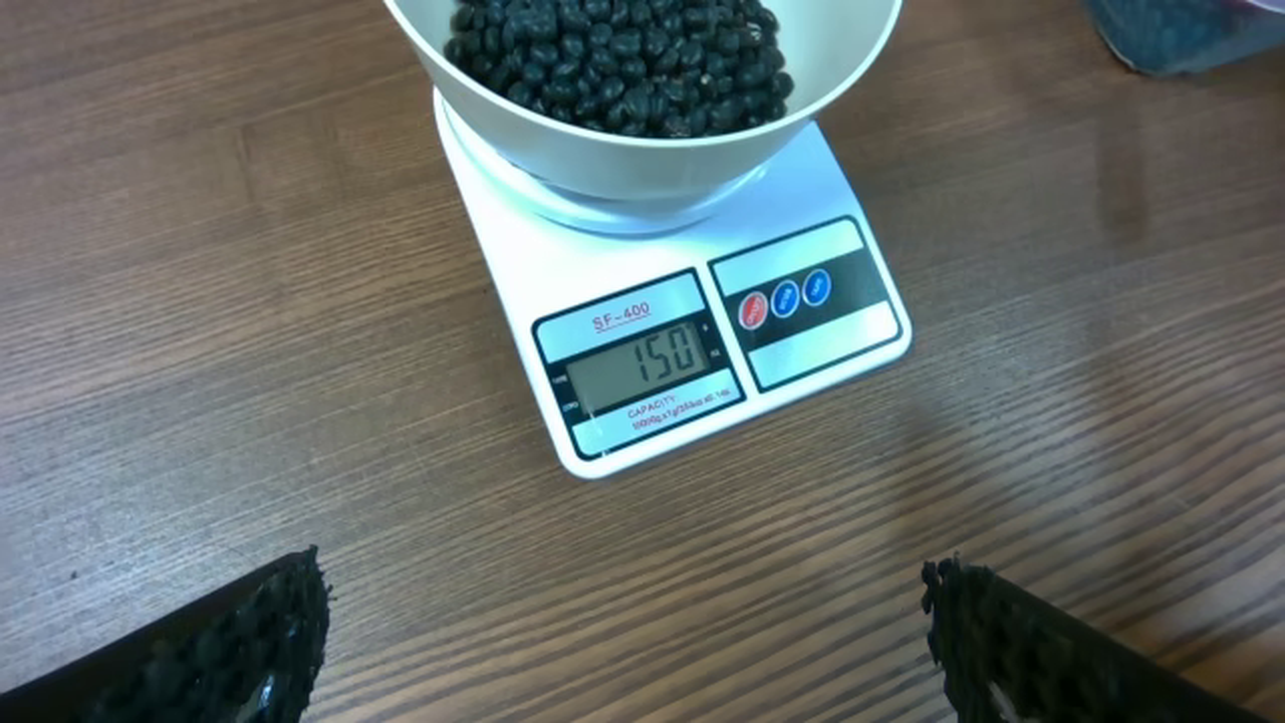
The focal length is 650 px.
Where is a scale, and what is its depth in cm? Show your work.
Location: (703, 308)
Opposite edges: (498, 294), (838, 165)
Apparent size = √((838 - 498)² + (294 - 165)²) = 364 px
Physical size ≈ 15.0 cm
Distance from the camera = focal length · physical size / apparent size = 650 · 15.0 / 364 = 26.8 cm
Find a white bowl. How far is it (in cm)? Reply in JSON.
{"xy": [609, 167], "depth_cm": 18.7}
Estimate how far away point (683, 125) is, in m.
0.227
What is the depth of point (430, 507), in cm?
24.0
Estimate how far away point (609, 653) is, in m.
0.234
